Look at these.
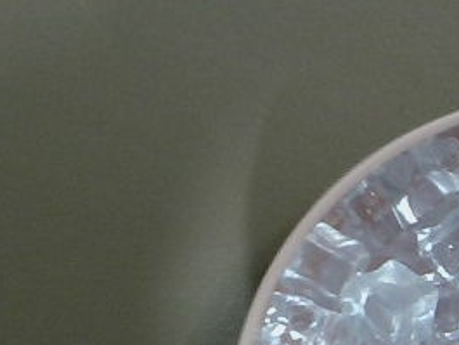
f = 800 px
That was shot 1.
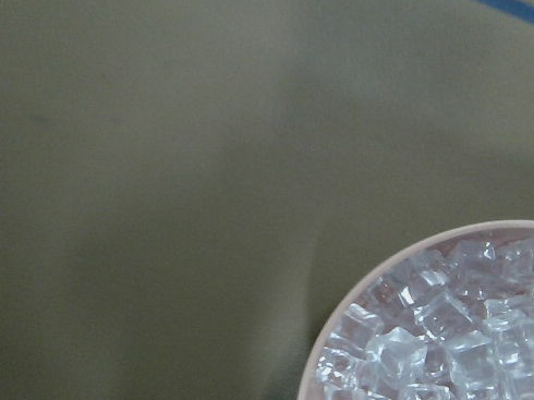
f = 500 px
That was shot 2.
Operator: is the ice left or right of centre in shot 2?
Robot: Right.
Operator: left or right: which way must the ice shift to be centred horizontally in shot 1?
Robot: Left.
